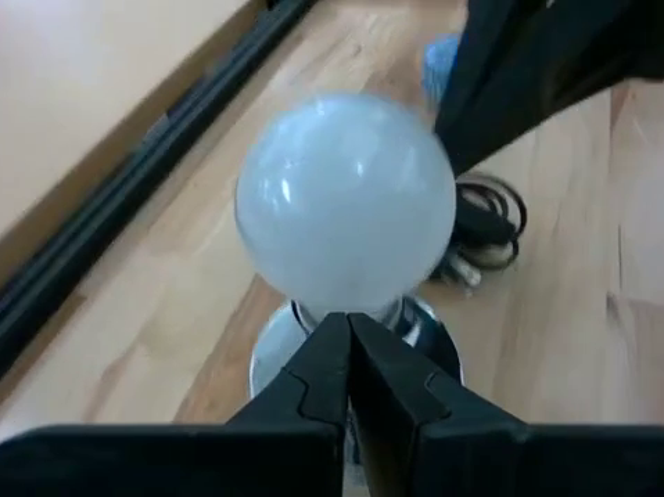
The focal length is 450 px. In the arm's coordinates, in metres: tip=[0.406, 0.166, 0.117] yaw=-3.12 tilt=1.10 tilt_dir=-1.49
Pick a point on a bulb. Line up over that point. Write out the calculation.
Bulb: pixel (347, 204)
Where the gripper would land: (360, 475)
Error right in the image ≈ 0.003 m
Error up in the image ≈ 0.024 m
Image right, in the arm's axes = (cos(yaw), sin(yaw)) = (cos(-3.12), sin(-3.12)) = (-1.000, -0.022)
Image up, in the arm's axes = (-sin(yaw), cos(yaw)) = (0.022, -1.000)
Move = error right × image right + error up × image up = 0.003 × (-1.000, -0.022) + 0.024 × (0.022, -1.000) = (-0.002, -0.024) m
Target = tip + move = (0.406, 0.166) + (-0.002, -0.024) = (0.404, 0.142) m
Distance to move = √((-0.002)² + (-0.024)²) = 0.024 m
Lined up before the move (within 0.02 m)? 0.024 ≥ 0.02, so no
